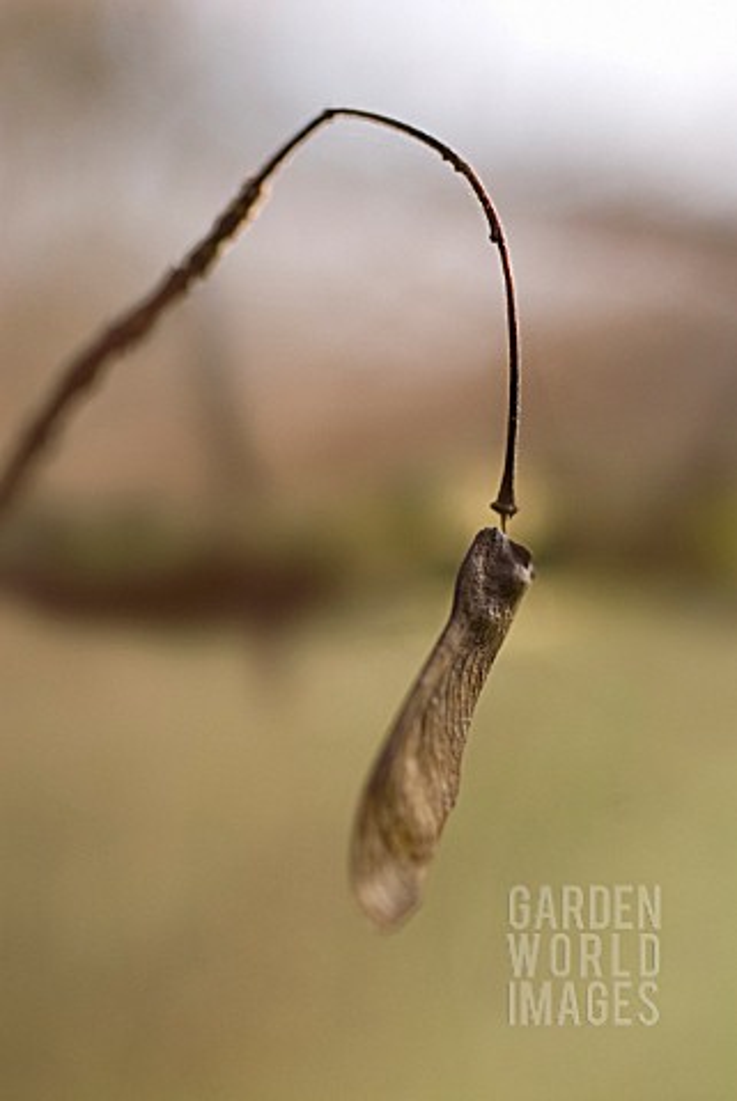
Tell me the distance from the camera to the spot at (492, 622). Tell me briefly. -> Somewhere near 206 mm.
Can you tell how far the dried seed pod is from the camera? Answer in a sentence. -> That's 195 mm.
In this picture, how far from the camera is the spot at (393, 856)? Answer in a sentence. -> It's about 190 mm away.
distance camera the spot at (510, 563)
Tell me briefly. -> 211 mm.
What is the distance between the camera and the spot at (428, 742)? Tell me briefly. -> Depth: 194 mm.
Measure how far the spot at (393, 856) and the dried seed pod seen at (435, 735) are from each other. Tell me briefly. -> 12 mm
